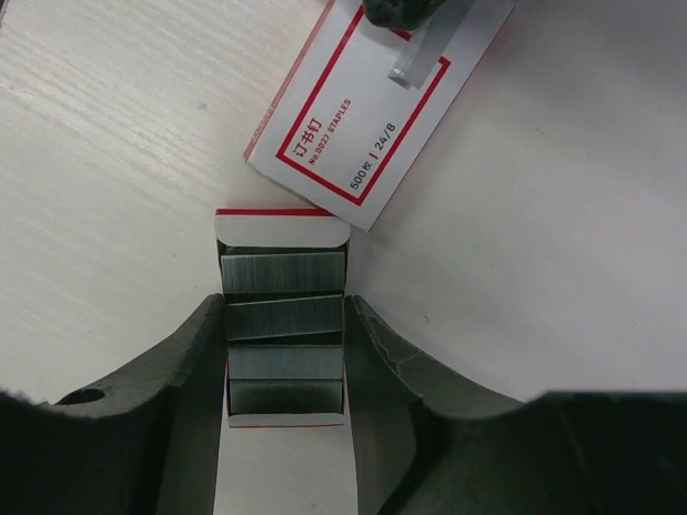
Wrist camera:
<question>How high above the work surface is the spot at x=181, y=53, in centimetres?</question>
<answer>0.0 centimetres</answer>
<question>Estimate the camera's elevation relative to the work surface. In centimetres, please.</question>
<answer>14.0 centimetres</answer>
